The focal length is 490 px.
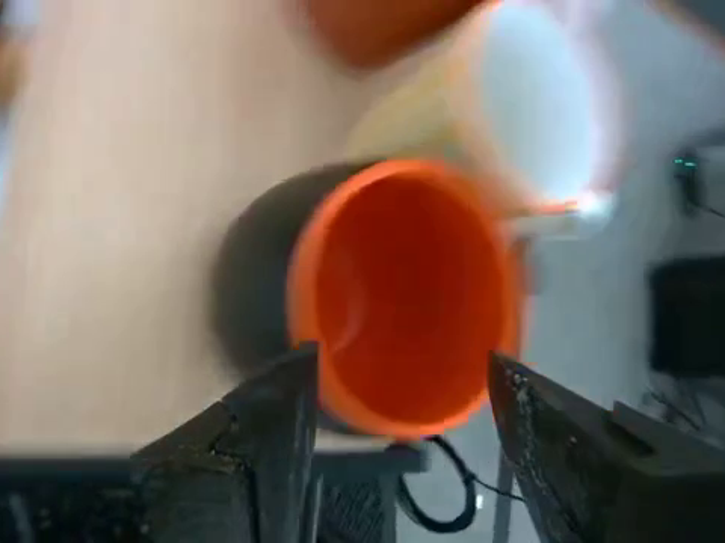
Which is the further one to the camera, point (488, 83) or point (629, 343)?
point (629, 343)

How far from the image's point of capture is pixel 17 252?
0.612ft

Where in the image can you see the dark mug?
(408, 287)

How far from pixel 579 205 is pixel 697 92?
111.31 inches

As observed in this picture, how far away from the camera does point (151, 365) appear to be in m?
0.208

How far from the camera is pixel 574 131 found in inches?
7.63

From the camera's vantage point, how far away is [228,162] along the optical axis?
0.229m

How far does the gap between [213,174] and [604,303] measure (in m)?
2.031

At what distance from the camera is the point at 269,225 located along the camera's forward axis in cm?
23.6

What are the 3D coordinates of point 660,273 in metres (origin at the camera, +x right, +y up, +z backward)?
(1.250, -0.009, -2.078)

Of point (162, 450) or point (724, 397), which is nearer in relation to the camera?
point (162, 450)

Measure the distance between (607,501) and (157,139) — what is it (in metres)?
0.213

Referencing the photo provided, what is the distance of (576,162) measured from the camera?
0.193m

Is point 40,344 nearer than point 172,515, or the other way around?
point 172,515

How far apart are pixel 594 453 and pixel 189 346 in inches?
7.31

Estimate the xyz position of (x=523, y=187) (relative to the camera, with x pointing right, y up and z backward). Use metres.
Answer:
(0.057, 0.030, -0.175)

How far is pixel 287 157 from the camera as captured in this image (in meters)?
0.243

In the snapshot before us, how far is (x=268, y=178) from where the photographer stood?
0.780ft
